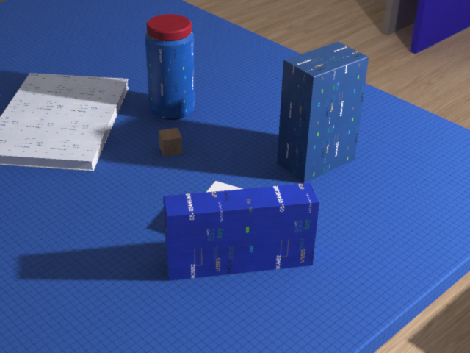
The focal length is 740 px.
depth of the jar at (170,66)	107 cm.
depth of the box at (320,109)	94 cm.
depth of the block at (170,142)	103 cm.
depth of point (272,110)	115 cm.
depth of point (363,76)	97 cm.
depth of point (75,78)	119 cm.
